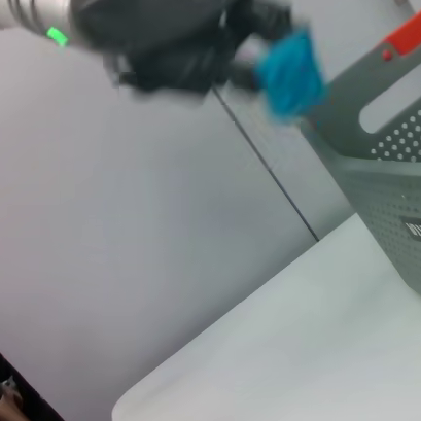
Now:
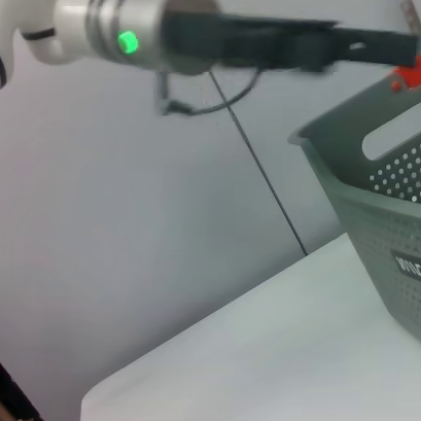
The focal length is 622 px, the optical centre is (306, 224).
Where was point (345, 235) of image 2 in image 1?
[355, 215]
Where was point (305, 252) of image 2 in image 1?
[316, 238]
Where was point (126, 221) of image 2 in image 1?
[134, 228]
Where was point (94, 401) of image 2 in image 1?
[124, 410]
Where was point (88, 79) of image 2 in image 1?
[78, 91]
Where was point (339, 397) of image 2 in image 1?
[366, 374]
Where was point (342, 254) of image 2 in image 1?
[353, 234]
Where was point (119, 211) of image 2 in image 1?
[127, 219]
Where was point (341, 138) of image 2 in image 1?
[337, 114]
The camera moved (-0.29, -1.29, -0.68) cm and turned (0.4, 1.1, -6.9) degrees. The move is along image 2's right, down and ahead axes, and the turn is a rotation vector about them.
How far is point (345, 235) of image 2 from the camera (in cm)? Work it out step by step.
Match in image 1: (355, 215)
Lens distortion: small
Corrected for the turn = (355, 215) rotated by (-0.4, -1.1, 6.9) degrees = (343, 225)
Shift in y = 225 - 235 = -10 px
Pixels from centre = 225 - 224 = 1 px
Depth = (focal length * move down - pixels from centre * move ahead) / shift = (622 * (-1.29) - 1 * (-0.68)) / (-10) = (-802.38 - (-0.68)) / (-10) = -801.7 / (-10) = 80.2 cm
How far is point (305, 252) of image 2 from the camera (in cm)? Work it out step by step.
Match in image 1: (316, 238)
Lens distortion: small
Corrected for the turn = (316, 238) rotated by (-0.4, -1.1, 6.9) degrees = (302, 243)
Shift in y = 243 - 252 = -9 px, too small to triangulate
Depth by eye: about 85.1 cm
